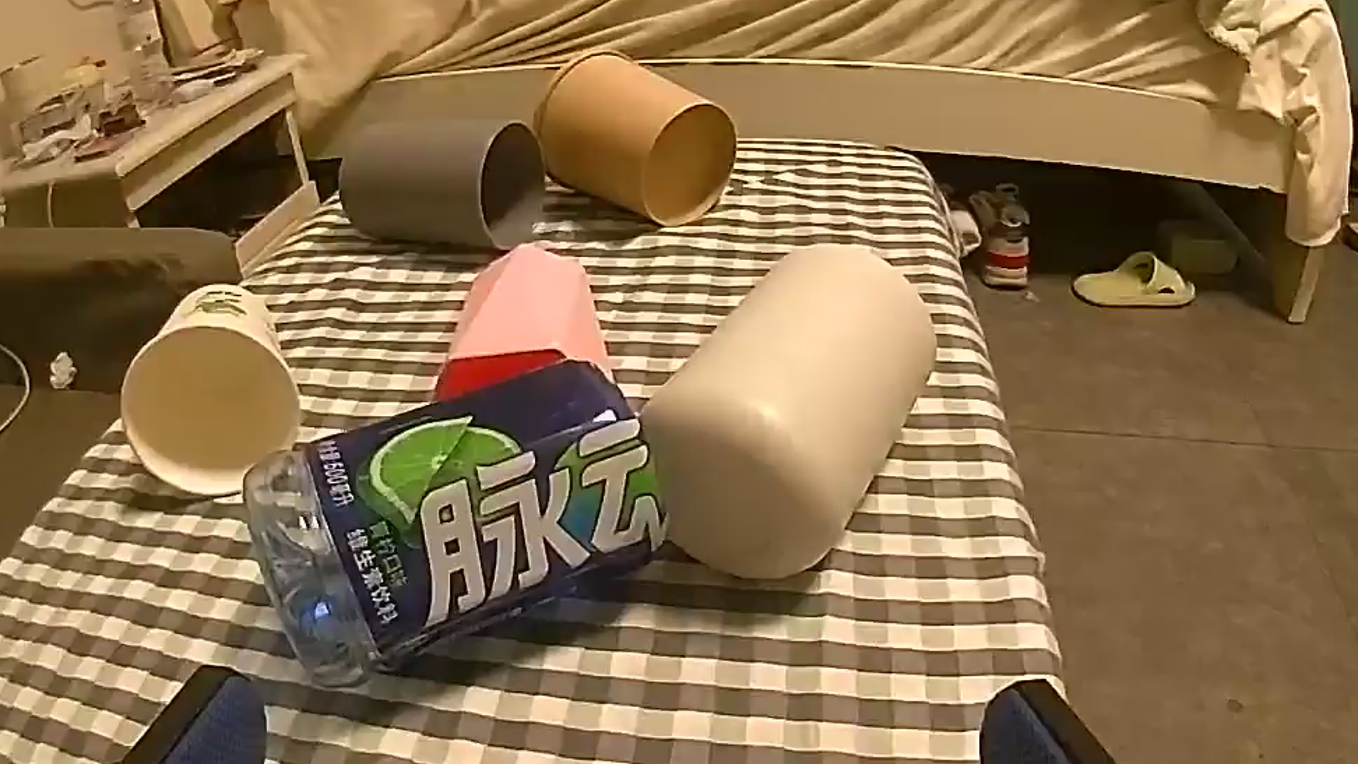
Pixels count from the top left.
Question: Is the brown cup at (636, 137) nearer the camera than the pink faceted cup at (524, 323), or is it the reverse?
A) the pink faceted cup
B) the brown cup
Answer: A

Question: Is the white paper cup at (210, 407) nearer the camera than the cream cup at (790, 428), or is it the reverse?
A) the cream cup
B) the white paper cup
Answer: A

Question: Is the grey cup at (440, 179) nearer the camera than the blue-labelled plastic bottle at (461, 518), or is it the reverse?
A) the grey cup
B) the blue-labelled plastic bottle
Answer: B

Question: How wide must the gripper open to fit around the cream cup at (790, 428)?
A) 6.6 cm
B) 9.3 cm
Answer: A

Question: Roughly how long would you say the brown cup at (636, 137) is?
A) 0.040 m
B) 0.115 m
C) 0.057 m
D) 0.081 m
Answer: B

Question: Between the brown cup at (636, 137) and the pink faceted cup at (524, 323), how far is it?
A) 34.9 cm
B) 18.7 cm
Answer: B

